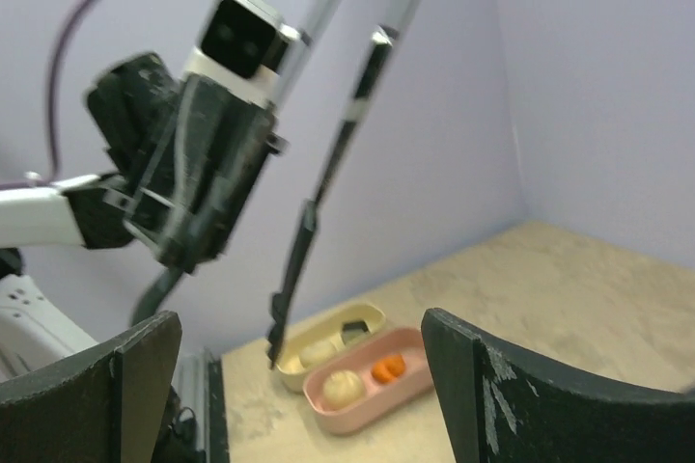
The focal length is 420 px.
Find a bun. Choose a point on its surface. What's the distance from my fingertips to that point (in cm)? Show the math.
Where the fingertips would meet: pixel (301, 311), depth ≈ 14.8 cm
Bun: pixel (342, 388), depth ≈ 56.0 cm
Ahead = object depth − fingertip depth = 56.0 − 14.8 = 41.2 cm
Right of the fingertips ≈ 4.9 cm
Down from the fingertips ≈ 17.6 cm
Distance = √(ahead² + right² + down²) = √(41.2² + 4.9² + 17.6²) = 45.1 cm
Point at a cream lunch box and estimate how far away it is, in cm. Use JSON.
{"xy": [329, 342], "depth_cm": 65.7}
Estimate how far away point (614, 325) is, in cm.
55.0
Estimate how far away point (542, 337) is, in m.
0.57
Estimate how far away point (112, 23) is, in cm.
65.4
